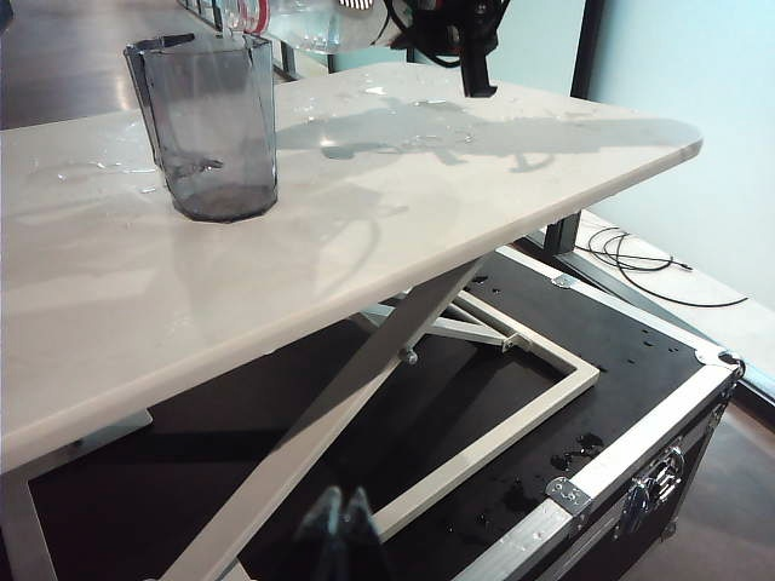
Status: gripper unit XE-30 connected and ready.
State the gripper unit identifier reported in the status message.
The reported gripper unit identifier is XE-30.
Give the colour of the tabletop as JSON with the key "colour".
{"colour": "white"}
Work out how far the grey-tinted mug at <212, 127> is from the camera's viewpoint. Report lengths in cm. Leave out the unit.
32.5
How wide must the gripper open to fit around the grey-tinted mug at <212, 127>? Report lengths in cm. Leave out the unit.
7.5
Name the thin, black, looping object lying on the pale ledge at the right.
A black cable
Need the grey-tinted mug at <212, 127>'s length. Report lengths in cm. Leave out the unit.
11.3
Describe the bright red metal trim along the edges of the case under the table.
The metal trim along the case's edges is silver, not red.
